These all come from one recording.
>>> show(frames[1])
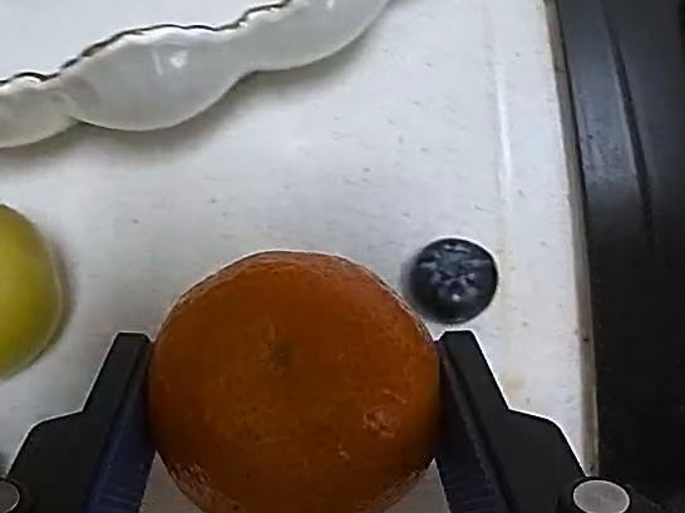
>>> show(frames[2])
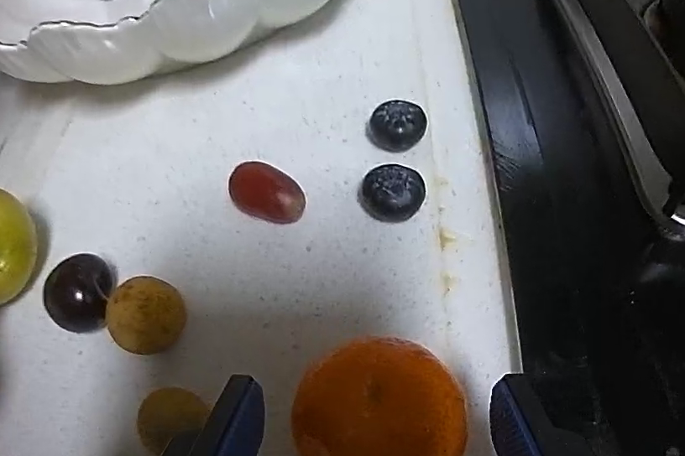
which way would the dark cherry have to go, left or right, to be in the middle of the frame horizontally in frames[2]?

Right.

